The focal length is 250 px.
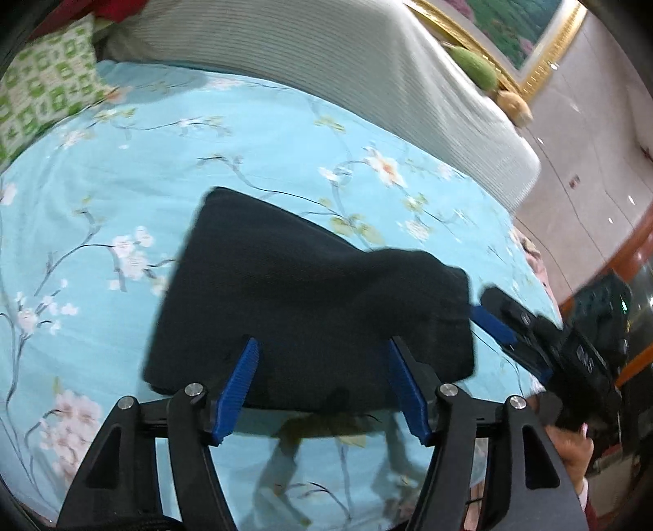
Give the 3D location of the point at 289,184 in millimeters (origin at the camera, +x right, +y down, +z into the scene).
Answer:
(-42, -119, 314)

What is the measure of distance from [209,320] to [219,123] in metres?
0.337

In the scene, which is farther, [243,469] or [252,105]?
[252,105]

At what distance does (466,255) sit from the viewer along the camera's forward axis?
42.6cm

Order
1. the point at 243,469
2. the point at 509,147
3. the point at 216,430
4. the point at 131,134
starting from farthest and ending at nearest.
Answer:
the point at 509,147 > the point at 131,134 > the point at 243,469 > the point at 216,430

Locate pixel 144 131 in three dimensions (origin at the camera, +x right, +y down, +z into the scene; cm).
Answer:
(-24.8, -20.2, 24.7)

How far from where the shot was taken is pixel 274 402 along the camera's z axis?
0.131m

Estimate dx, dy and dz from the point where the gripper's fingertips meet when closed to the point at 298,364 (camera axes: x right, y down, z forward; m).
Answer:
(-0.013, 0.018, 0.013)

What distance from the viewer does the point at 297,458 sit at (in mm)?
142

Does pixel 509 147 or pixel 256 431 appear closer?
pixel 256 431

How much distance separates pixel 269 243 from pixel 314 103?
1.402 feet

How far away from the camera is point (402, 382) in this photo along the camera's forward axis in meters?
0.089

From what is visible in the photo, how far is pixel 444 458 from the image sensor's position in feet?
0.147

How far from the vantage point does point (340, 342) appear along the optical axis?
0.160 meters

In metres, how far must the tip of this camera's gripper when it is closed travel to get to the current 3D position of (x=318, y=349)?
0.025

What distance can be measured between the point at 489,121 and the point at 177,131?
0.828 meters

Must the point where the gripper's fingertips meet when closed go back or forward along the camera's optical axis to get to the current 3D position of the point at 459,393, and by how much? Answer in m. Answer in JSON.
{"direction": "back", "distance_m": 0.063}

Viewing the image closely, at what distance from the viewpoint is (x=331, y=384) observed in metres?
0.146

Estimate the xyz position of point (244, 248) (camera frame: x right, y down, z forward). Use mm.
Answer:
(-51, -18, 161)

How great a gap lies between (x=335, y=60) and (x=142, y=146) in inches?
16.66

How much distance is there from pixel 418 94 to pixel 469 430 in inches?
26.42

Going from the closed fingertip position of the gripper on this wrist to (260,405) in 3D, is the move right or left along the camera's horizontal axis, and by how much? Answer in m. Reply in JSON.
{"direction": "left", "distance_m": 0.034}

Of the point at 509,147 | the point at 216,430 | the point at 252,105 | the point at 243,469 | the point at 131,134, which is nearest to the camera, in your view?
the point at 216,430

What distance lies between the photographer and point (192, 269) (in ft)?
0.471

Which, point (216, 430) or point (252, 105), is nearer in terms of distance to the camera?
point (216, 430)

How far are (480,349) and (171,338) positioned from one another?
1.163 ft

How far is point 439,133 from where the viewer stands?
1.829ft
